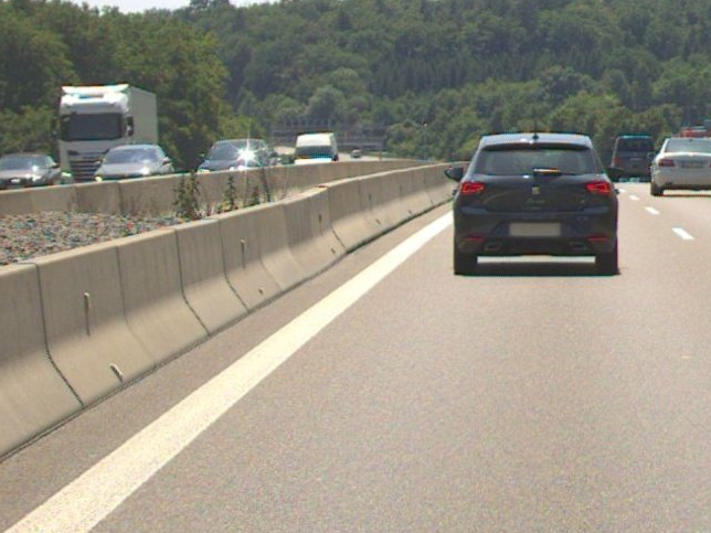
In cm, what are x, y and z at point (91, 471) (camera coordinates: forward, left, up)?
(1633, 113, -87)

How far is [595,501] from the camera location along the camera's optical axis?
49.2ft

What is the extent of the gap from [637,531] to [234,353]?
10985 mm

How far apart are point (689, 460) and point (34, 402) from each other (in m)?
3.08

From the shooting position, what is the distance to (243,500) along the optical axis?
49.6ft

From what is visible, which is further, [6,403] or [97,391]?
[97,391]

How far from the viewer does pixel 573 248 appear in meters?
37.0

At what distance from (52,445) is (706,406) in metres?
3.97

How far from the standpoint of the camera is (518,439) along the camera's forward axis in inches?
705

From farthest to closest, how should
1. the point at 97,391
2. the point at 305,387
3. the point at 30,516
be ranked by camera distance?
the point at 305,387
the point at 97,391
the point at 30,516

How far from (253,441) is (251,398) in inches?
97.7

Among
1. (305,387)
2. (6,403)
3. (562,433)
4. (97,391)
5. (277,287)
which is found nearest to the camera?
(6,403)

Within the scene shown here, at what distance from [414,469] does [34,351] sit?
252 centimetres

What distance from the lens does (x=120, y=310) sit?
2141cm

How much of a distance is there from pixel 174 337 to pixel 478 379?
7.13ft

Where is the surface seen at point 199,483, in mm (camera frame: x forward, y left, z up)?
(15785, 643, -895)

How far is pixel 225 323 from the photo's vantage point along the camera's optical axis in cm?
2617

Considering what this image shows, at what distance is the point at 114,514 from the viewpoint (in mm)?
14557

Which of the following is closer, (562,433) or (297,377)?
(562,433)

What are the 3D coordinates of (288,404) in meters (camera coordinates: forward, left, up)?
(20.23, 0.35, -0.73)

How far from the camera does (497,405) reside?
20.1 metres

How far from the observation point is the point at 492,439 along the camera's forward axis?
17.9 meters
